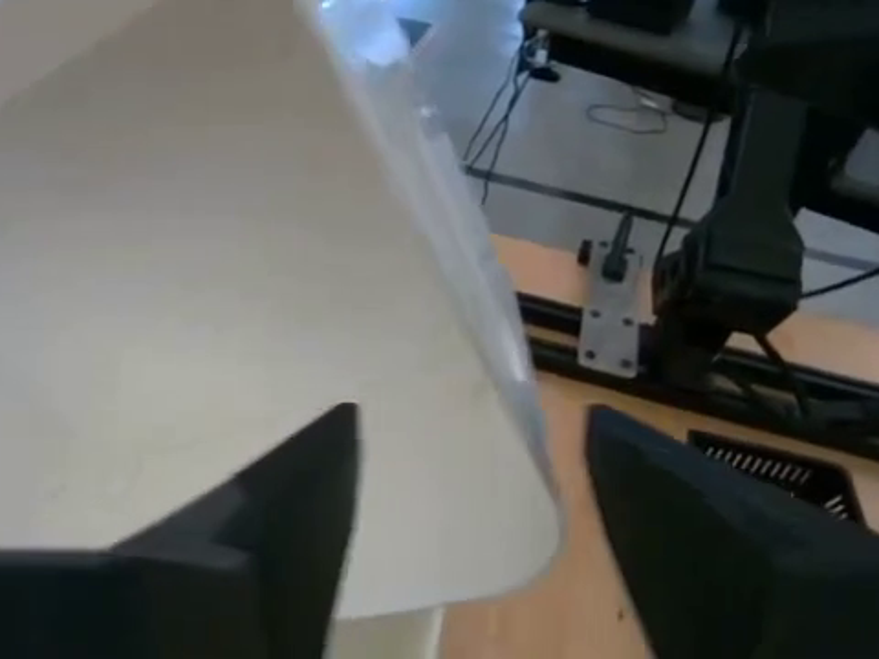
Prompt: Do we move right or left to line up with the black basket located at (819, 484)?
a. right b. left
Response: a

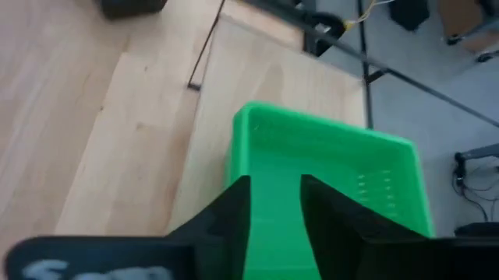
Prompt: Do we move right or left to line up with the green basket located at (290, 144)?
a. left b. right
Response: b

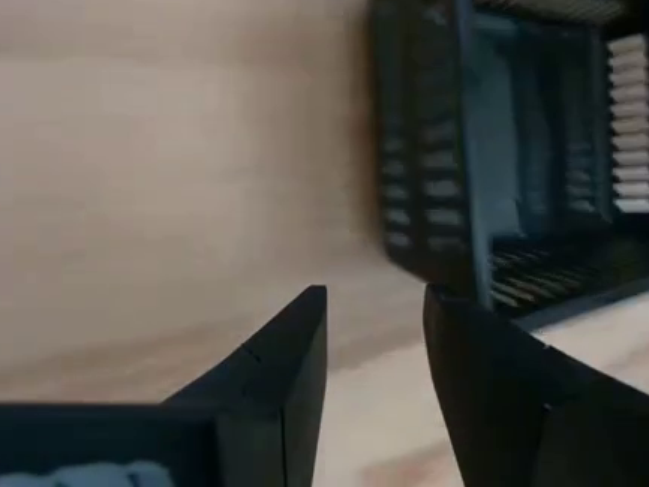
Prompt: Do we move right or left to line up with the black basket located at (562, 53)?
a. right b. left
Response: a

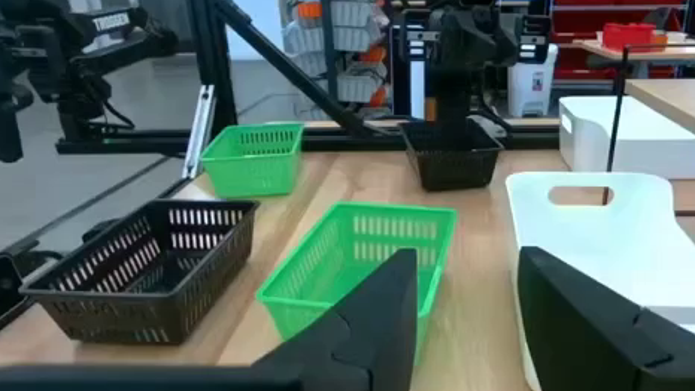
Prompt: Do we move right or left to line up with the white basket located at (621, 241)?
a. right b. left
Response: a

